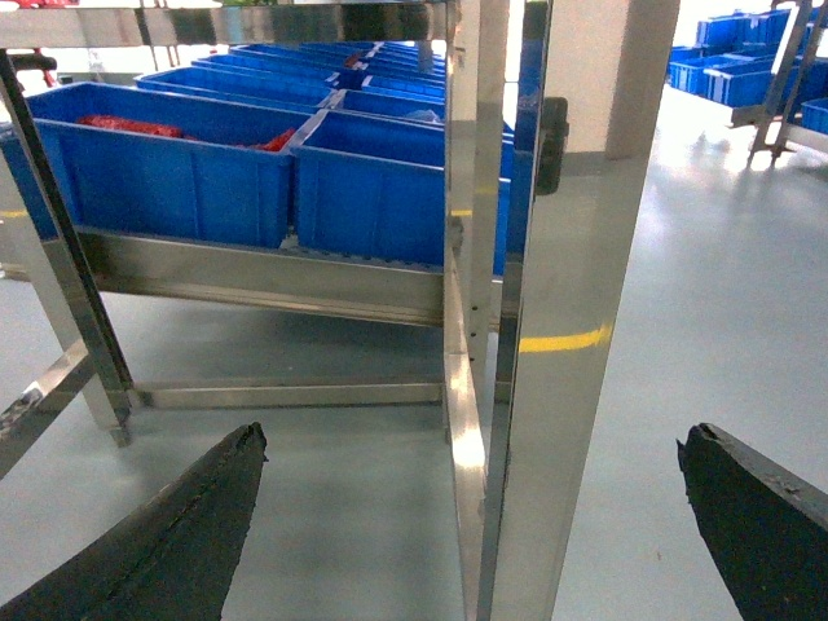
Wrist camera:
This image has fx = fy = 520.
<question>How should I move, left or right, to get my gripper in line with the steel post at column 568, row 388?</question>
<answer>right</answer>
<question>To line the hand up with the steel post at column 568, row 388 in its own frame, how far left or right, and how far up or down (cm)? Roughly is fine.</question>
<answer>5 right, 6 down</answer>
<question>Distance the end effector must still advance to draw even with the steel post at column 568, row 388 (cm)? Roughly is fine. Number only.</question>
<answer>9</answer>
